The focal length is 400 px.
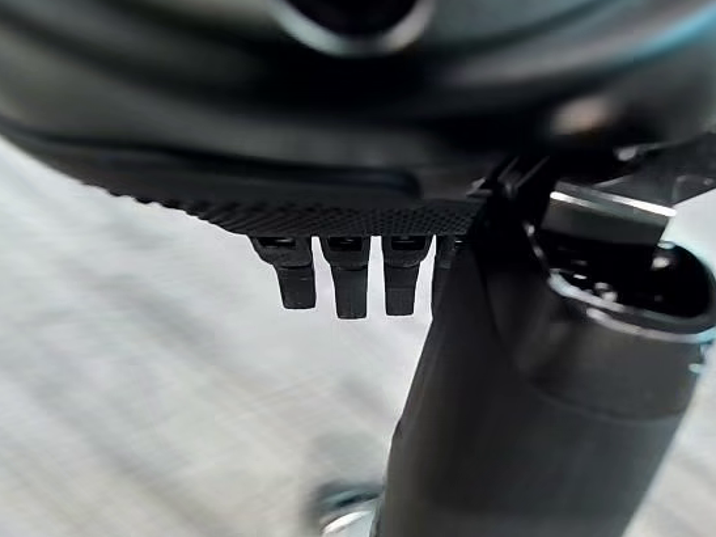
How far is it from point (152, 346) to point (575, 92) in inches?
27.59

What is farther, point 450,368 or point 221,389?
point 221,389

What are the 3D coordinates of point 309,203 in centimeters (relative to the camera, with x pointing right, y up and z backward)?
(-0.8, 1.1, -7.1)

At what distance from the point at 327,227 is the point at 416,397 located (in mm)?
42

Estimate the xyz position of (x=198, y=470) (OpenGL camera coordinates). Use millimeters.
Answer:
(-226, -290, -593)

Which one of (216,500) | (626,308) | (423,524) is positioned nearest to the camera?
(626,308)

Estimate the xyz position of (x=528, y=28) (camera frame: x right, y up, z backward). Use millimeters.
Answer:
(20, 28, -45)

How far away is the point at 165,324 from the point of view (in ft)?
2.142

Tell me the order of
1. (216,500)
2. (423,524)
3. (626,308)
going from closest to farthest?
(626,308) < (423,524) < (216,500)

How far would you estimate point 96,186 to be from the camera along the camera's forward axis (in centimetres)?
6.7

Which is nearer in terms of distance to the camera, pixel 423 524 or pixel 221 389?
pixel 423 524

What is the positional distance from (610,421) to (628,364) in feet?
0.035

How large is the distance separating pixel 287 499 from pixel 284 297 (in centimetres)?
52.5

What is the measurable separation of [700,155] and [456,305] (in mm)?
47

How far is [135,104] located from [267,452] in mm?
622

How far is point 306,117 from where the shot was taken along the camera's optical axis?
0.177 feet

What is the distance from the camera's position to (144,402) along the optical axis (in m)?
0.623

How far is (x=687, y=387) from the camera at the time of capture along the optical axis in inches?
2.24

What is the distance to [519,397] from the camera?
0.201 ft

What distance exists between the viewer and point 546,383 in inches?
2.29

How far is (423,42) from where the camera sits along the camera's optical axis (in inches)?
1.79

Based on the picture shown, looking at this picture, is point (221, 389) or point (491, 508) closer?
point (491, 508)

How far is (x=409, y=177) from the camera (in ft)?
0.200
